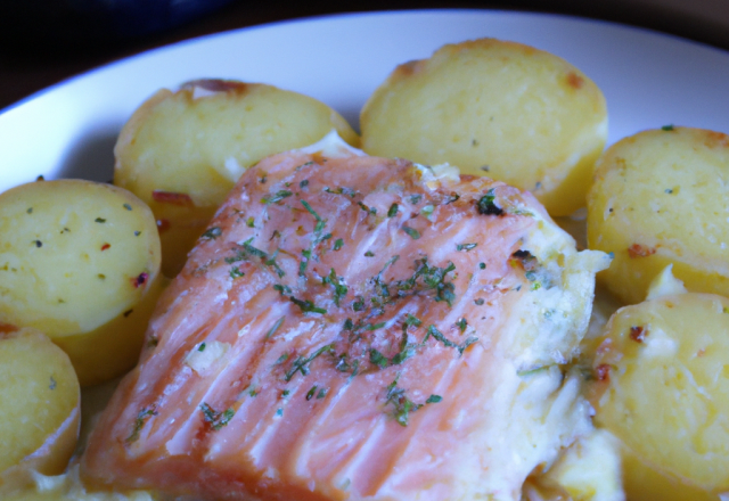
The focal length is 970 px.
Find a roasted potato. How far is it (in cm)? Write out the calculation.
Pixel: (210, 148)
Edge pixels: (132, 191), (310, 98)
Apparent span = √((310 − 132)² + (191 − 98)²) = 201 px
True span ≈ 4.9 cm
Distance = focal length × true span ÷ apparent span = 970 × 4.9 ÷ 201 = 23.6 cm
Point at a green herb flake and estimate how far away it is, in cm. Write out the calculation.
Pixel: (305, 362)
Edge pixels: (284, 378), (332, 344)
Apparent span = √((332 − 284)² + (378 − 344)²) = 59 px
True span ≈ 1.1 cm
Distance = focal length × true span ÷ apparent span = 970 × 1.1 ÷ 59 = 18.1 cm
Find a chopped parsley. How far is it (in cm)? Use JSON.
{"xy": [448, 341], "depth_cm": 18.2}
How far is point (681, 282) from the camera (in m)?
0.199
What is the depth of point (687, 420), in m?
0.178
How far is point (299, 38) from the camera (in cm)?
28.8
